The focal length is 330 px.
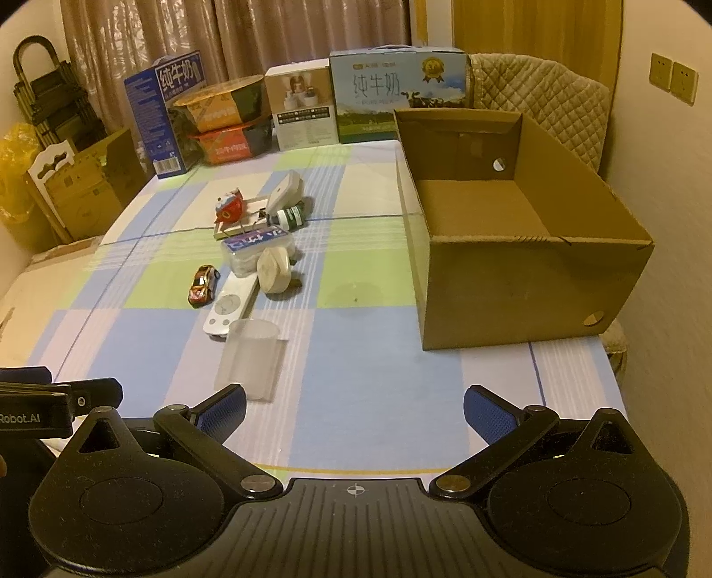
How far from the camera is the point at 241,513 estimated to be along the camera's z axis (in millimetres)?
47

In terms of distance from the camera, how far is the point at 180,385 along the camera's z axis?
0.304 meters

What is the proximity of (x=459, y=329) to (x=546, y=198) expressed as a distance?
274mm

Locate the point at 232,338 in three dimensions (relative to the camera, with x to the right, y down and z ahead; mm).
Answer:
(-130, 32, 336)

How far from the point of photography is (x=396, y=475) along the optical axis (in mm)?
236

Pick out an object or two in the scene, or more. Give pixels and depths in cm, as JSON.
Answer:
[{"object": "cup", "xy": [252, 360], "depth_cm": 31.6}, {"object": "open cardboard box", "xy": [525, 267], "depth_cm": 22.6}]

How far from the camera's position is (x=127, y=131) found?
997 mm

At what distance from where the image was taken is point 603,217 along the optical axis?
0.266 metres

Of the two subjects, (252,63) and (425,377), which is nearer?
(425,377)

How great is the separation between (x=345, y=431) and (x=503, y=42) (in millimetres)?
878

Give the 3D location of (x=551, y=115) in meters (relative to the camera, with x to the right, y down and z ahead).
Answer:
(0.494, -0.487, 0.630)

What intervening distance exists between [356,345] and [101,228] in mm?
1398

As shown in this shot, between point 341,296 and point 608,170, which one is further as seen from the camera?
point 608,170

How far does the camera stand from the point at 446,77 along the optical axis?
53.4cm

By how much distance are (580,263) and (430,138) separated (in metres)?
0.336

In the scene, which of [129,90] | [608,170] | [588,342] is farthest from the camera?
[608,170]

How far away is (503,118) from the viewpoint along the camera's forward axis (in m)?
0.415

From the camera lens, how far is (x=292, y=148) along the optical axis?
25.85 inches
